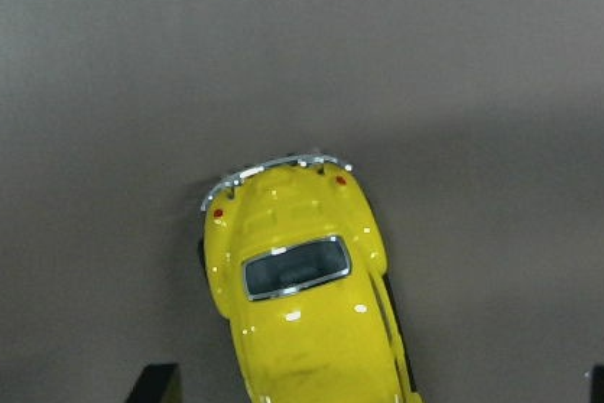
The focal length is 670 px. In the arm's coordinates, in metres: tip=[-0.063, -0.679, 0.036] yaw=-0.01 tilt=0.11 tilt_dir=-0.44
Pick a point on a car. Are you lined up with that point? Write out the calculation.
Car: at (292, 249)
Spot straight below the gripper: (376, 372)
Gap right in the picture ≈ -0.019 m
Gap up in the picture ≈ 0.031 m
Picture right, in the arm's axes = (cos(yaw), sin(yaw)) = (cos(-0.01), sin(-0.01)) = (1.000, -0.010)
Picture up, in the arm's axes = (-sin(yaw), cos(yaw)) = (0.010, 1.000)
Move = gap right × picture right + gap up × picture up = -0.019 × (1.000, -0.010) + 0.031 × (0.010, 1.000) = (-0.019, 0.031) m
Goal = tip + move = (-0.063, -0.679) + (-0.019, 0.031) = (-0.082, -0.648) m
Distance to move = √((-0.019)² + 0.031²) = 0.036 m
Lined up (within 0.02 m)? 0.036 ≥ 0.02, so no
